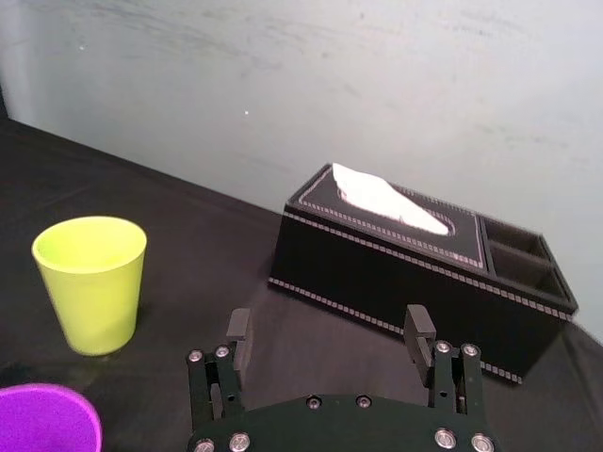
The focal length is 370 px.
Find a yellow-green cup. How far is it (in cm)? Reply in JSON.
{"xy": [90, 283], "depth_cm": 21.8}
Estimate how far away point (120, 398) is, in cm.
23.7
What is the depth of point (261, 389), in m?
0.265
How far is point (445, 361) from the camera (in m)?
0.150
